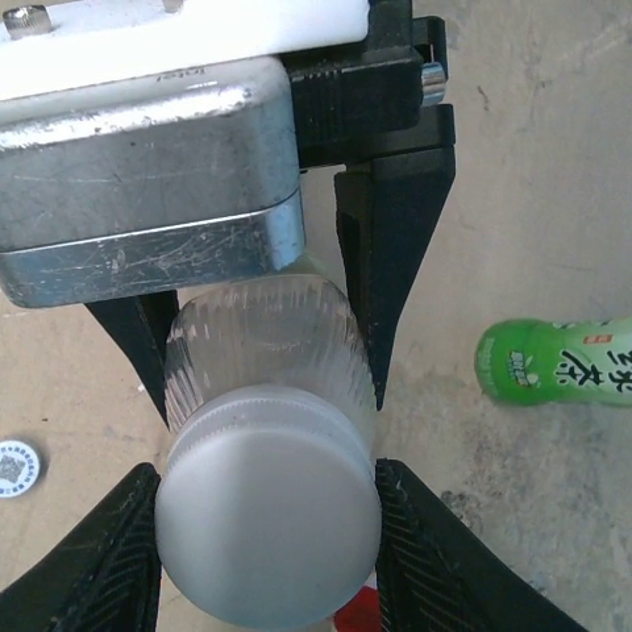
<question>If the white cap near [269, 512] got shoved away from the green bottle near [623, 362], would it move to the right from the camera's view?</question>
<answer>No</answer>
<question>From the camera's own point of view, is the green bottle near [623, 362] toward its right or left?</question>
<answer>Right</answer>
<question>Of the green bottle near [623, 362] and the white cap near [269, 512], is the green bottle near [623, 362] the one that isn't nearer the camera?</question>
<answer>Yes</answer>
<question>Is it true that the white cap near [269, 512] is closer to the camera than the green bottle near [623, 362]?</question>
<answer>Yes</answer>
